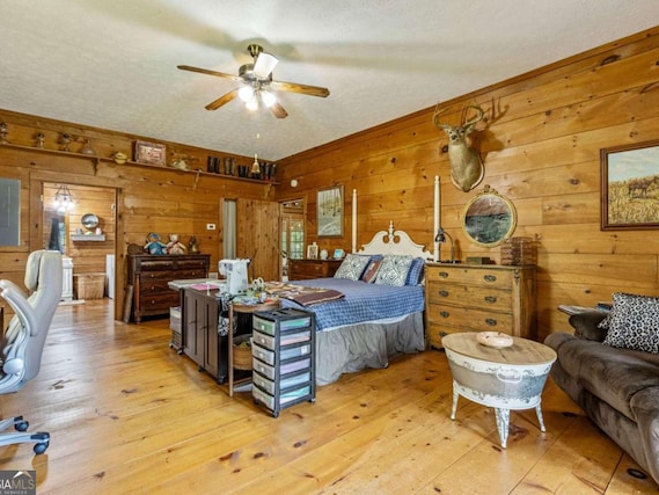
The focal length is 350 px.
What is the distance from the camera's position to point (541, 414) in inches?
85.3

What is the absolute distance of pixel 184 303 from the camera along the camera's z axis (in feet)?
11.1

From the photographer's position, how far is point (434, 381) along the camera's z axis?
9.38ft

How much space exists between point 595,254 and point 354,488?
9.11 ft

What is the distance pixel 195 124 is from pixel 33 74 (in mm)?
1747

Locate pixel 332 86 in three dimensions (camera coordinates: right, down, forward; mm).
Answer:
(38, -1683, 3607)

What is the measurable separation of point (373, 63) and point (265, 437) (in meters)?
3.12

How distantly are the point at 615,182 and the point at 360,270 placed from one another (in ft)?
8.48

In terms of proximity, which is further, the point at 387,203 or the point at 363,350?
the point at 387,203

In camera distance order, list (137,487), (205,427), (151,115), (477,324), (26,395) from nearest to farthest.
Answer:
(137,487) → (205,427) → (26,395) → (477,324) → (151,115)

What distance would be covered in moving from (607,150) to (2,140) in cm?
664

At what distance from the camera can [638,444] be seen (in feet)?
5.31

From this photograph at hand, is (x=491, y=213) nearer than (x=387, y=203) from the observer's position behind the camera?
Yes

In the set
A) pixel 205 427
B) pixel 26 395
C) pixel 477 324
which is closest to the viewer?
pixel 205 427

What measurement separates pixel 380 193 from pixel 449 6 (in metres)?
2.61

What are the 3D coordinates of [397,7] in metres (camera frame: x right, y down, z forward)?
(0.48, -1.68, 2.41)

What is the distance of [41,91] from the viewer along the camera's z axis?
381cm

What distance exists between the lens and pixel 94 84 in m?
3.60

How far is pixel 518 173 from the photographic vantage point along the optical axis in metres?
3.46

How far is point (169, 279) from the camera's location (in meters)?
5.32

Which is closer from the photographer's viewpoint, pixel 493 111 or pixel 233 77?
pixel 233 77

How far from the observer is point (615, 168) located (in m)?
2.84

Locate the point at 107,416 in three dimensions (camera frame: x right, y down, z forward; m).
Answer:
(-1.47, 1.12, 2.30)
